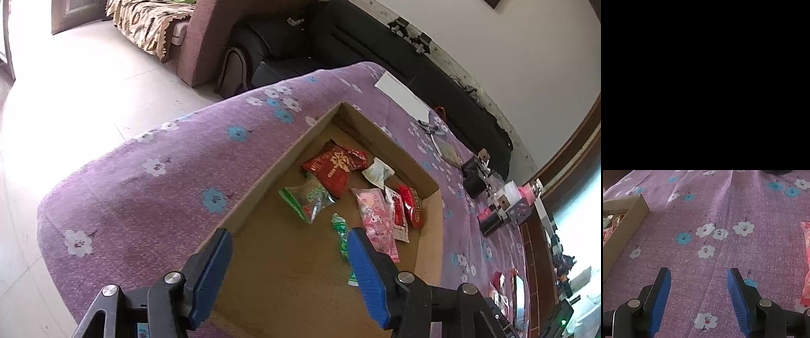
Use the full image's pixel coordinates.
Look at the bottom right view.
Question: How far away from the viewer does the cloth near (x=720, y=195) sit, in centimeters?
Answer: It's 24.1 centimeters away.

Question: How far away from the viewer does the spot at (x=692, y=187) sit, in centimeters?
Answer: It's 28.3 centimeters away.

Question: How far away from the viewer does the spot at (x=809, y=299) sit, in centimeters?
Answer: It's 11.3 centimeters away.

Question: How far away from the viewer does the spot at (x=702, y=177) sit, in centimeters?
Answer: It's 29.5 centimeters away.

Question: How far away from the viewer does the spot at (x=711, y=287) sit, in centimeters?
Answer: It's 16.0 centimeters away.

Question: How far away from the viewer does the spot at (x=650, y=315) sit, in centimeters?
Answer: It's 7.2 centimeters away.

